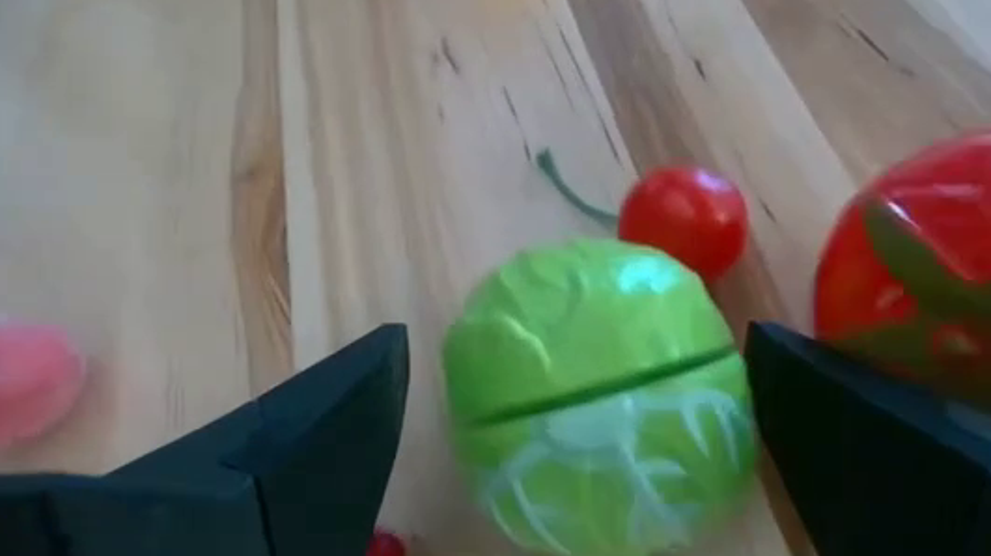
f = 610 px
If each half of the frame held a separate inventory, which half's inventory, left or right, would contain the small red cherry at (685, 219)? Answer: right
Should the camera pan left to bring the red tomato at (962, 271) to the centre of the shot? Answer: no
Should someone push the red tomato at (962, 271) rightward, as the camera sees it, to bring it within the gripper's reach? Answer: no
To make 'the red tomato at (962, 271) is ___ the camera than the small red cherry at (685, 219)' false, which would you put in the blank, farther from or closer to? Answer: farther from
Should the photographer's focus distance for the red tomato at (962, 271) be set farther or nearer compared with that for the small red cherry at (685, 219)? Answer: nearer
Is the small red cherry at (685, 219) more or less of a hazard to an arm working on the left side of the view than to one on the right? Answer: less
